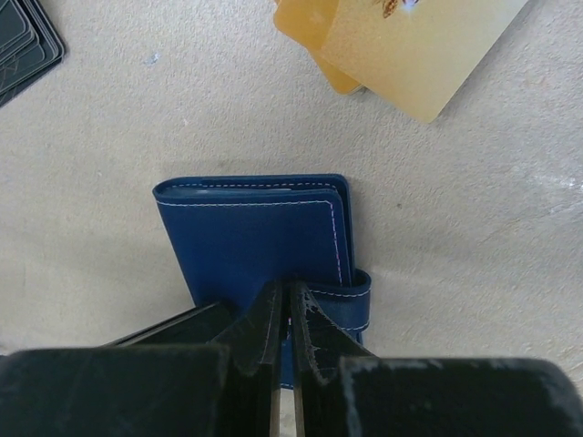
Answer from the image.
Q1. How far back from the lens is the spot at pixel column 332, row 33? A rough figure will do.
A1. 11 centimetres

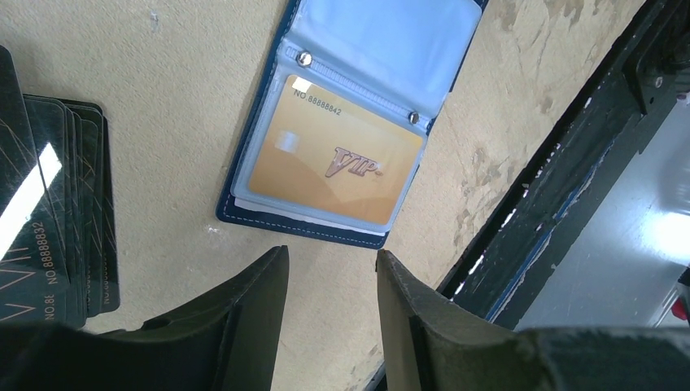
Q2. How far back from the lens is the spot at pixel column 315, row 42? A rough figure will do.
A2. 15 centimetres

